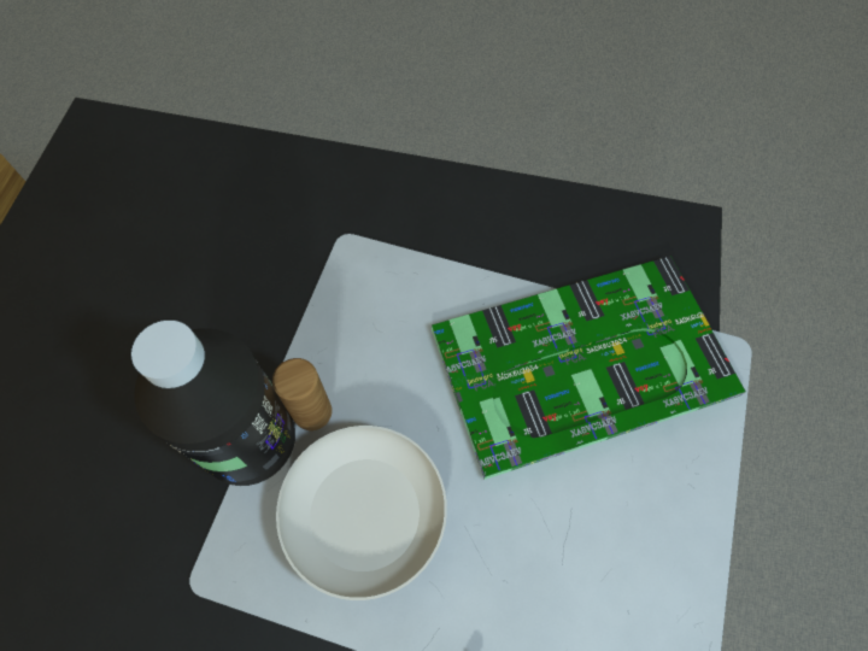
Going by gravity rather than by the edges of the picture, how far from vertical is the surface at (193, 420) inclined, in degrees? 33°
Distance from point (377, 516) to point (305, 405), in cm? 8.8 cm
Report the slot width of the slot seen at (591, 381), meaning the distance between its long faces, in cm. 5.5 cm
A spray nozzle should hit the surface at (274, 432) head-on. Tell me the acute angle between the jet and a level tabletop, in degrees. 0°
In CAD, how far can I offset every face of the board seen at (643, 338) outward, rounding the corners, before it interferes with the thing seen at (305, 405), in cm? 8.6 cm
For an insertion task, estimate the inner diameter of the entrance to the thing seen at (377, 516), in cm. 10.3 cm
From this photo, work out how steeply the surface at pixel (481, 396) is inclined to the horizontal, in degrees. 0°
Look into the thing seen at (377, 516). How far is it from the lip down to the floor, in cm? 2.1 cm
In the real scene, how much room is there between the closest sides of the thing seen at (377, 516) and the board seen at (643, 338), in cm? 3.3 cm
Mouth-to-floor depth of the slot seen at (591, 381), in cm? 0.4 cm
